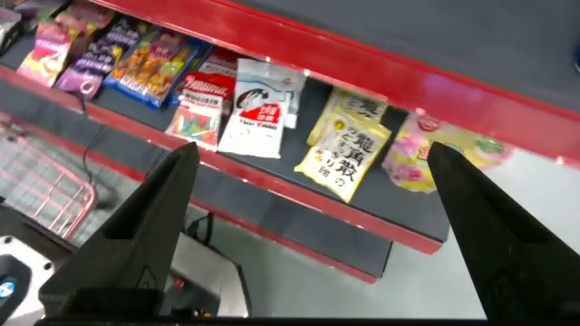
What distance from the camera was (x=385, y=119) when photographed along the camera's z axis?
26.80 inches

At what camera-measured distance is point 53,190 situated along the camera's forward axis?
1.159 meters

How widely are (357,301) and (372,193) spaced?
1.888 ft

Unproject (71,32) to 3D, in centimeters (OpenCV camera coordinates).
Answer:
(-55.3, -33.3, 74.6)

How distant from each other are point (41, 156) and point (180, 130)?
3.033 ft

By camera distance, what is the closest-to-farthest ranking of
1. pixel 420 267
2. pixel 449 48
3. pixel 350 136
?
pixel 449 48 → pixel 350 136 → pixel 420 267

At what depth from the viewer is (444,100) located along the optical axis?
238 mm

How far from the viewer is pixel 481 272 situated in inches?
3.63

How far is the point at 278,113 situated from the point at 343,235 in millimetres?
531

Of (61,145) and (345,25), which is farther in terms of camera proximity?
(61,145)

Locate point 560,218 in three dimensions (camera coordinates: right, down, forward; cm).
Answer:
(101.7, 20.5, 113.5)

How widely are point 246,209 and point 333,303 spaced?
0.436 meters

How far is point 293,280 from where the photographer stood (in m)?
1.042

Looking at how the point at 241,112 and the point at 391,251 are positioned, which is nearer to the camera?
the point at 241,112

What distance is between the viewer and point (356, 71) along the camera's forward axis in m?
0.247

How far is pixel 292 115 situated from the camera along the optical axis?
655mm

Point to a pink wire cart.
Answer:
(45,194)

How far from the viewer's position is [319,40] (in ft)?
0.794
